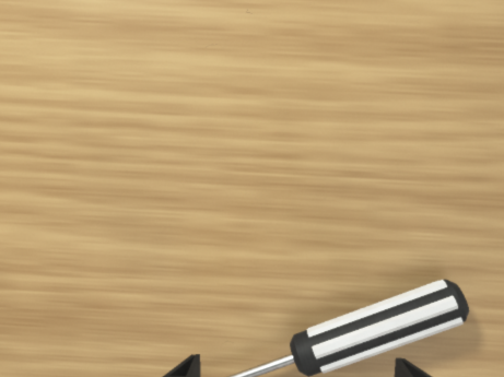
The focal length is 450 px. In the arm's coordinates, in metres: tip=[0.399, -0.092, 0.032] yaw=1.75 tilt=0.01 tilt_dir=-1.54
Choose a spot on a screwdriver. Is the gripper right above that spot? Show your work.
Screwdriver: at (364, 332)
Going straight down, the gripper lands at: (293, 325)
Gap right in the image ≈ 0.030 m
Gap up in the image ≈ 0.007 m
Image right, in the arm's axes = (cos(yaw), sin(yaw)) = (cos(1.75), sin(1.75)) = (-0.178, 0.984)
Image up, in the arm's axes = (-sin(yaw), cos(yaw)) = (-0.984, -0.178)
Move = gap right · image right + gap up · image up = 0.030 · (-0.178, 0.984) + 0.007 · (-0.984, -0.178) = (-0.012, 0.028) m
Goal = tip + move = (0.399, -0.092) + (-0.012, 0.028) = (0.387, -0.064) m
Length of the move = √((-0.012)² + 0.028²) = 0.030 m
Lined up (within 0.02 m)? 0.030 ≥ 0.02, so no
